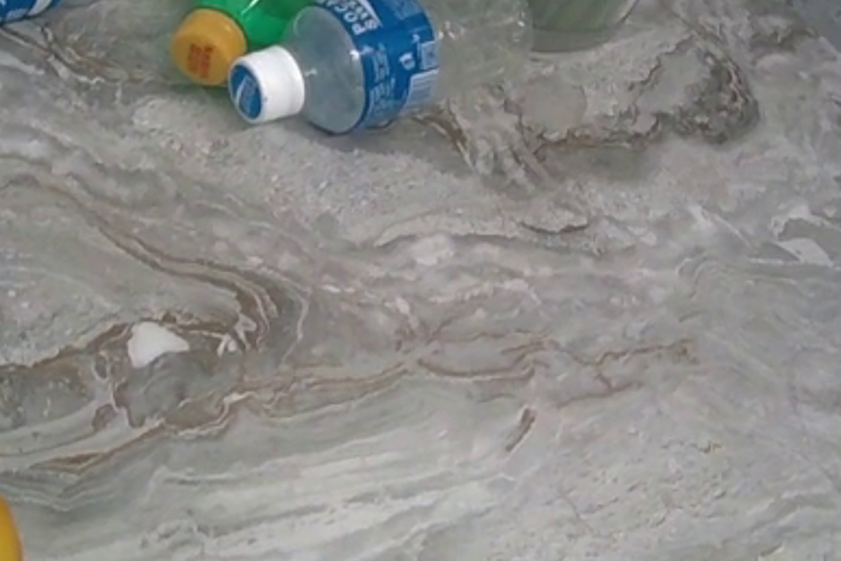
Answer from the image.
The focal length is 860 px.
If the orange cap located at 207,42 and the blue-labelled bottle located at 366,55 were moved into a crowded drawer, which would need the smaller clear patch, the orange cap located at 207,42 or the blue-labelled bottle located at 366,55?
the orange cap
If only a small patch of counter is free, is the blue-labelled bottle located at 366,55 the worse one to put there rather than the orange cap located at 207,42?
yes
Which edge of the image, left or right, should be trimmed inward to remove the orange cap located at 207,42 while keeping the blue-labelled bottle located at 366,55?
left
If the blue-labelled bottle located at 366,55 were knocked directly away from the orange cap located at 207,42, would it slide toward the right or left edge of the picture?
right
